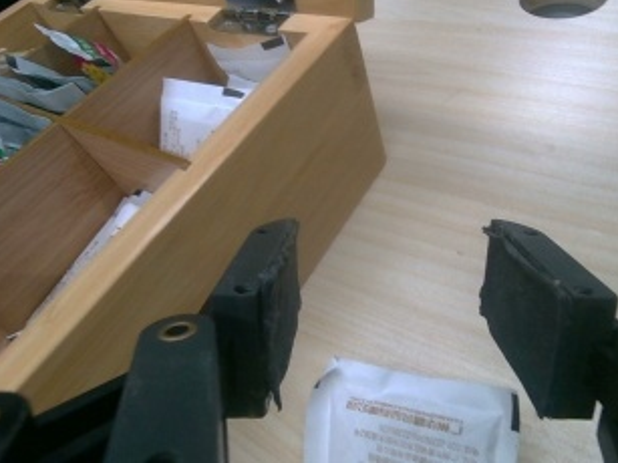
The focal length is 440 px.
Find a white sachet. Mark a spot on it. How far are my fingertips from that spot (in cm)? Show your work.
Where the fingertips would meet: pixel (386, 246), depth ~ 11.2 cm
White sachet: pixel (413, 415), depth ~ 13.0 cm
Ahead = object depth - fingertip depth = 13.0 - 11.2 = 1.8 cm
Right of the fingertips ~ 1.0 cm
Down from the fingertips ~ 5.1 cm
Total distance = sqrt(ahead**2 + right**2 + down**2) = sqrt(1.8**2 + 1.0**2 + 5.1**2) = 5.5 cm
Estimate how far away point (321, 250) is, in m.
0.185
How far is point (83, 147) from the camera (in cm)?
16.5
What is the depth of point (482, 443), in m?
0.122
